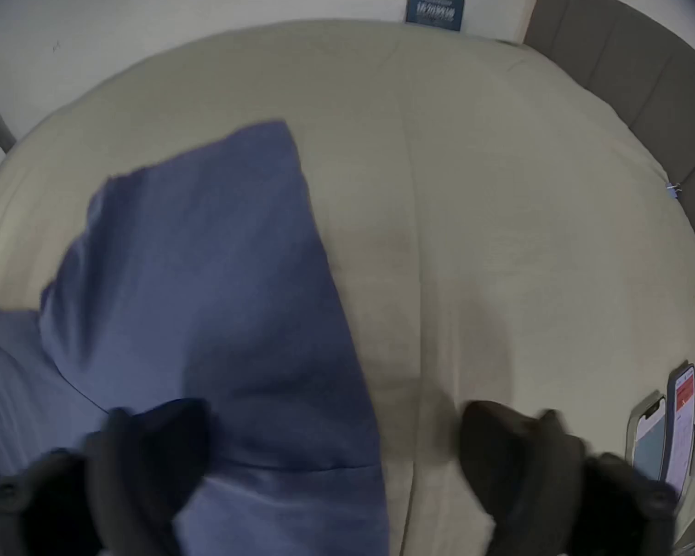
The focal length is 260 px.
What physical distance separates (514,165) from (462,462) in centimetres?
19.7

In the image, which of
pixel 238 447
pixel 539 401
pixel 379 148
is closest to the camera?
pixel 238 447

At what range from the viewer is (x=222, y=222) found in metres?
0.136

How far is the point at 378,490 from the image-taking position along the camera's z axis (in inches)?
3.36

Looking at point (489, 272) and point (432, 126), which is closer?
point (489, 272)

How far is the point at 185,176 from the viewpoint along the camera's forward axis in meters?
0.152

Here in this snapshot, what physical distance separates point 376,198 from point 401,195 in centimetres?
1.6

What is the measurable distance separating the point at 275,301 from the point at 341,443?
0.227 feet

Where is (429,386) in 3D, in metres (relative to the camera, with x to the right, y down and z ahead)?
(0.036, 0.047, 0.104)

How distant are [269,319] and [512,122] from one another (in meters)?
0.272

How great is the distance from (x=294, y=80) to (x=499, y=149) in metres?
0.207

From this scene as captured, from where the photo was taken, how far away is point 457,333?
113 mm

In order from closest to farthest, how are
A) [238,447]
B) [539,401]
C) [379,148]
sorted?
[238,447], [539,401], [379,148]

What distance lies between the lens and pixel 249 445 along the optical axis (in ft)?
0.251

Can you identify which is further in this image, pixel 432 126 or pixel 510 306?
pixel 432 126

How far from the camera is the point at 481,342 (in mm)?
111

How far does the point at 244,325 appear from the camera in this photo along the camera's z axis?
11.2cm

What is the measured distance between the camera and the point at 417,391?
103mm

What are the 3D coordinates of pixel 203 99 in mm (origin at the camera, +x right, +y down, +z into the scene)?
(-152, -195, 210)

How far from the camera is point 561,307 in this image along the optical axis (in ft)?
0.388

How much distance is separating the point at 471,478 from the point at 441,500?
0.040 m

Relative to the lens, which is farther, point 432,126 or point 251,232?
point 432,126

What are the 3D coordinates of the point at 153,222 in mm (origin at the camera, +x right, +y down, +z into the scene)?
(-125, -37, 136)
